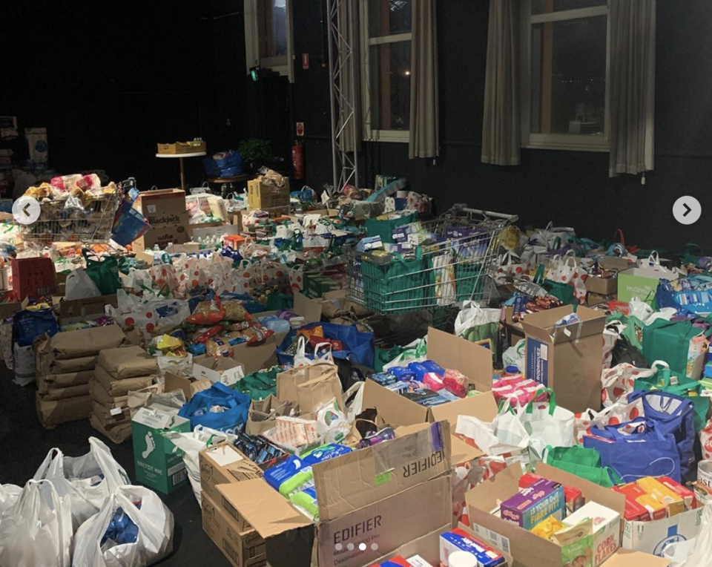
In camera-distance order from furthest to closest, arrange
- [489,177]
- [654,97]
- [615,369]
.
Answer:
[489,177], [654,97], [615,369]

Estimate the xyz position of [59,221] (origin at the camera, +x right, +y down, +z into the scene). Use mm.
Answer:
(-2444, -511, 6000)

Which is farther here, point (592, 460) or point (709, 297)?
point (709, 297)

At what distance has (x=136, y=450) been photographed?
3246mm

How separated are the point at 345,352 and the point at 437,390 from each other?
78 cm

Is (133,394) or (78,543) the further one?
(133,394)

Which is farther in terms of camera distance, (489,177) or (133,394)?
(489,177)

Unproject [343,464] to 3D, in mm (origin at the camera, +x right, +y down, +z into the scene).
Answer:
(-37, 510, 2047)

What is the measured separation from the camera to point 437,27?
24.5 ft

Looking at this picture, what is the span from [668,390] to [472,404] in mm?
942

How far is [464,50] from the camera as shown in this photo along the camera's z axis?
7234 mm

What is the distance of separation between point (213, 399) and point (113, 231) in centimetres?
342

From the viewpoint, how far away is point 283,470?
254 cm

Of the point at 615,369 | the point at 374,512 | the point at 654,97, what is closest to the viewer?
the point at 374,512

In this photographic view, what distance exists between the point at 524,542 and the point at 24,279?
4.42 metres

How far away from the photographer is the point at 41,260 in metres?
5.38

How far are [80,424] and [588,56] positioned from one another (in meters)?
5.00

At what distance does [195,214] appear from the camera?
781cm

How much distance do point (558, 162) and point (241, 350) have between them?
3750 millimetres

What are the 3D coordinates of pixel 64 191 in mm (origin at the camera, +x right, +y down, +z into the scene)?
(-2478, -784, 6176)

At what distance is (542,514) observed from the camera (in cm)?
221

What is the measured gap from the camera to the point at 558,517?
7.48 feet

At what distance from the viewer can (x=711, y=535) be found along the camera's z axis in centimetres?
204
